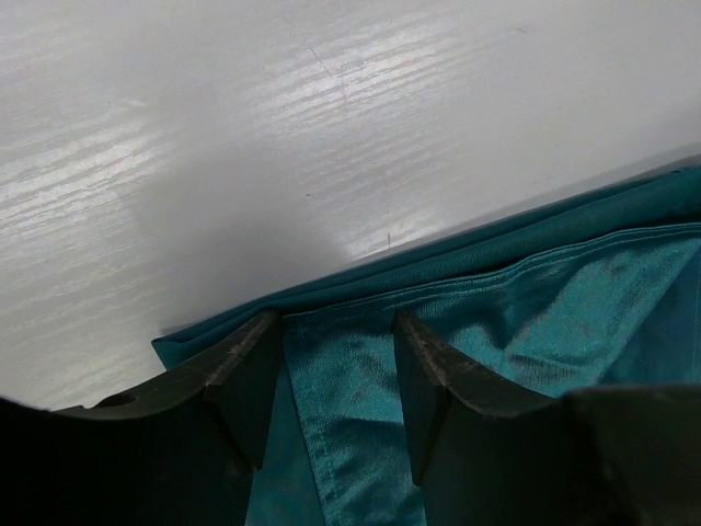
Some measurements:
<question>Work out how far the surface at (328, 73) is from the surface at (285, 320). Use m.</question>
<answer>about 0.083 meters</answer>
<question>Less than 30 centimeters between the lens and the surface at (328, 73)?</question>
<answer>yes</answer>
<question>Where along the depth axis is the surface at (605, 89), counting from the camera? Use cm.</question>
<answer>about 16.7 centimeters</answer>
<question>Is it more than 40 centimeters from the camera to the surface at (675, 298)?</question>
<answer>no</answer>
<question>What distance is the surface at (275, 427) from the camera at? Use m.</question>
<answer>about 0.164 meters</answer>
